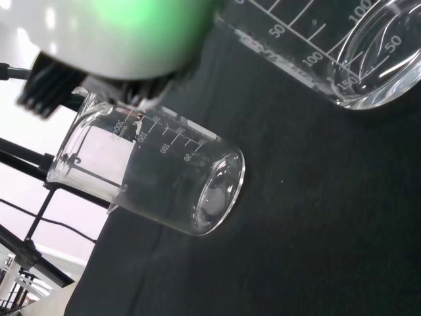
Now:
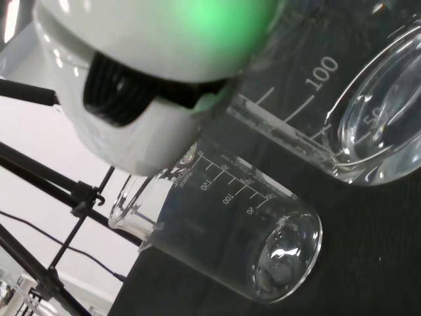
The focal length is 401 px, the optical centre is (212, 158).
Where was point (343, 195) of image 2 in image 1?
[261, 134]
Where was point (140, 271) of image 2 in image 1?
[109, 231]
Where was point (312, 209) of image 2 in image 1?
[237, 149]
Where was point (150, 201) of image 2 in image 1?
[81, 152]
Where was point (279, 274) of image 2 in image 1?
[212, 208]
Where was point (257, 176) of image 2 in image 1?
[184, 123]
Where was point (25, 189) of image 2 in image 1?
[0, 171]
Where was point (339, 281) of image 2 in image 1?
[254, 205]
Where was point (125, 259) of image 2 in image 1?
hidden
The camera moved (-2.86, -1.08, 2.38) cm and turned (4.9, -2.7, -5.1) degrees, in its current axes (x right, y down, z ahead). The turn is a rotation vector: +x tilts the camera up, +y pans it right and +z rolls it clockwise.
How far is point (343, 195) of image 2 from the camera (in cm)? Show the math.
Match in image 1: (261, 134)
Lens distortion: small
Corrected for the turn = (261, 134) rotated by (-4.9, 2.7, 5.1) degrees = (281, 174)
Disparity in x = 281 - 343 = -62 px
Pixels from centre = 281 - 212 = 69 px
Depth = (focal length × move right - pixels from centre × move ahead) / disparity = (401 × (-2.86) - 69 × 2.38) / (-62) = (-1146.86 - 164.22) / (-62) = -1311.08 / (-62) = 21.1 cm
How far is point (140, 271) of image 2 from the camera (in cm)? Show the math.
Match in image 1: (109, 231)
Lens distortion: small
Corrected for the turn = (109, 231) rotated by (-4.9, 2.7, 5.1) degrees = (120, 257)
Disparity in x = 120 - 140 = -20 px
Pixels from centre = 120 - 212 = -92 px
Depth = (focal length × move right - pixels from centre × move ahead) / disparity = (401 × (-2.86) - (-92) × 2.38) / (-20) = (-1146.86 - (-218.96)) / (-20) = -927.9 / (-20) = 46.4 cm
